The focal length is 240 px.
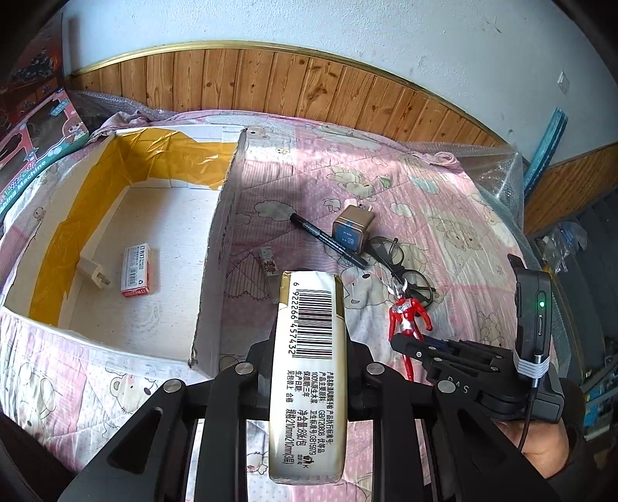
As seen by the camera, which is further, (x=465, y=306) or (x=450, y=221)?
(x=450, y=221)

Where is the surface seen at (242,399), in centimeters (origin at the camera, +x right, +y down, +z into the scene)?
(-2.2, 4.6, 6.7)

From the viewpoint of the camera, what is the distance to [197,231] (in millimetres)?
312

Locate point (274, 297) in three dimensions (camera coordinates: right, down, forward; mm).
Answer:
(-42, 43, 282)

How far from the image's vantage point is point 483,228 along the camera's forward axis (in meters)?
0.535

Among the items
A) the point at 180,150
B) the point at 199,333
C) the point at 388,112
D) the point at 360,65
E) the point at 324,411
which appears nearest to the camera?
the point at 324,411

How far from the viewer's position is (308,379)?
67 millimetres

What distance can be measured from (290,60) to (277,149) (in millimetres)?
272

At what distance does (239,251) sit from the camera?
0.312 meters

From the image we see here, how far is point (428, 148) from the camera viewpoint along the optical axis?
0.672 meters

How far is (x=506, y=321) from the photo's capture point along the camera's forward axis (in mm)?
354

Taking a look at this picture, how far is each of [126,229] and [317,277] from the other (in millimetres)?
344

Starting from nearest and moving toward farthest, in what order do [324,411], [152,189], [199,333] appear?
1. [324,411]
2. [199,333]
3. [152,189]

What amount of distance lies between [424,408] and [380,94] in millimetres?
729

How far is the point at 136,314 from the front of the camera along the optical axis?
0.222 metres

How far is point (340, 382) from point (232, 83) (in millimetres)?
695

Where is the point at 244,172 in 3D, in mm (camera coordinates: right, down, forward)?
(-121, -169, 413)

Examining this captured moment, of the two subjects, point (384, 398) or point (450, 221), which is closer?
point (384, 398)

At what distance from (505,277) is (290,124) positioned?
0.692 meters

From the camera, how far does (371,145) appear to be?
63.2cm

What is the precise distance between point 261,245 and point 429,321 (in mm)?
236

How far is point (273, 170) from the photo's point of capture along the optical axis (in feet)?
1.430

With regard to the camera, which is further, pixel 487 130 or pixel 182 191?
pixel 487 130
